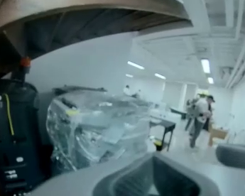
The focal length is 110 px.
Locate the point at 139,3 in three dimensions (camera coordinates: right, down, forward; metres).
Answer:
(0.073, -0.601, 0.549)

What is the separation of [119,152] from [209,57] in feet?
11.222

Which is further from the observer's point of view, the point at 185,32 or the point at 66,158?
the point at 185,32

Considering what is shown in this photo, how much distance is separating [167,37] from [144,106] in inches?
72.65

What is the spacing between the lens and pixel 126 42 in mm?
2105

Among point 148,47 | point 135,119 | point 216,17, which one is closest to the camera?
point 135,119

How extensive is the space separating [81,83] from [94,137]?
1294 mm

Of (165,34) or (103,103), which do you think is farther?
(165,34)

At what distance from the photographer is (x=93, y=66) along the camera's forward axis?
5.717 ft

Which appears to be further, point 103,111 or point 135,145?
point 135,145

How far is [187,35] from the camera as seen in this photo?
5.081 feet

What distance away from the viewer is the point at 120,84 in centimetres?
224.5

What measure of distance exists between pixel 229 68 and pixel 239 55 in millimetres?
1703

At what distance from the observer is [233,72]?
6.656ft

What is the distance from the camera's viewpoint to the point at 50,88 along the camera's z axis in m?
1.375

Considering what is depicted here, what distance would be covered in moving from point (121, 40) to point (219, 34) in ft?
5.892

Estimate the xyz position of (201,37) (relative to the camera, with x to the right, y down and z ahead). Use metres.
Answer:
(1.320, -1.110, 1.404)

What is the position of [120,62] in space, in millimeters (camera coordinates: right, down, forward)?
(-44, -709, 2147)

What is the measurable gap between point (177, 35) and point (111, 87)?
162.1cm

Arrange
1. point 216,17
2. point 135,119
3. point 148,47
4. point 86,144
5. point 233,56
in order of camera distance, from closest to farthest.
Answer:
point 86,144 < point 135,119 < point 216,17 < point 233,56 < point 148,47

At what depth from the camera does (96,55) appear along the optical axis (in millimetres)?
1738

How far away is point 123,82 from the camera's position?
2.288 meters

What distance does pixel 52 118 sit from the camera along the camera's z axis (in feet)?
2.157
